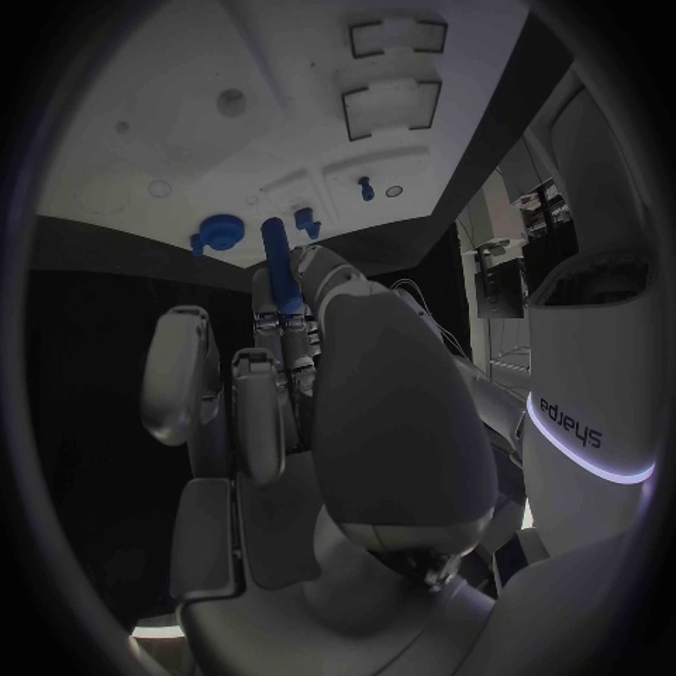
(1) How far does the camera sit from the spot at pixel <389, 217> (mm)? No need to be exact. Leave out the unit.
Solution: 287
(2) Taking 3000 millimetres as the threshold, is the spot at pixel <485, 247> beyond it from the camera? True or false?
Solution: false
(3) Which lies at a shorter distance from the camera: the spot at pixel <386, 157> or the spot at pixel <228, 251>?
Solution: spot at pixel <386, 157>
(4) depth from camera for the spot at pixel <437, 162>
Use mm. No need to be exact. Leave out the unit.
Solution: 165
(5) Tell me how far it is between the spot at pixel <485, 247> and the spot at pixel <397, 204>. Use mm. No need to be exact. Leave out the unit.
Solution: 1548
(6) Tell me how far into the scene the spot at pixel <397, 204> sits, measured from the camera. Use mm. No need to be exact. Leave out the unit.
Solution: 247
